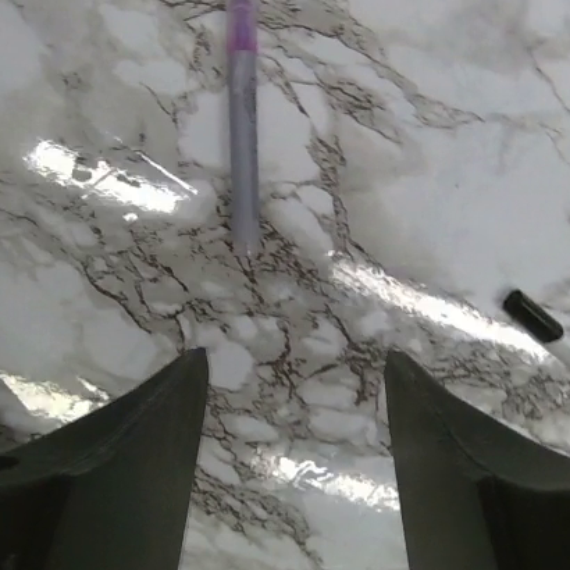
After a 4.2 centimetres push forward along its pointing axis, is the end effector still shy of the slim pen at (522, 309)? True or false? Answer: True
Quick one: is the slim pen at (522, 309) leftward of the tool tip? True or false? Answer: False
